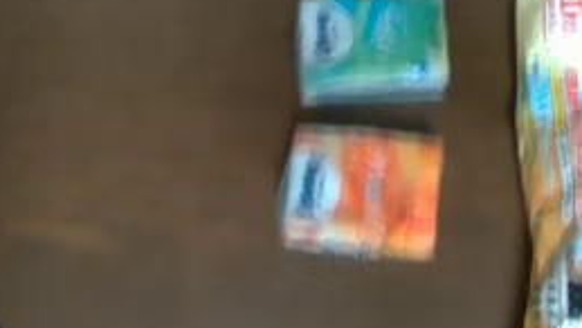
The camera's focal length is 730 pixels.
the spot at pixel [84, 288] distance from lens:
366mm.
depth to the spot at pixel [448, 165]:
366mm.
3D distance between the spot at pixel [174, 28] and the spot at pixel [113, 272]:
132mm.
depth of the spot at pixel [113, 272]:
367mm.
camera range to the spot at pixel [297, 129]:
378mm.
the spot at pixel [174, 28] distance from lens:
399mm.
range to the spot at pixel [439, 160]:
337mm.
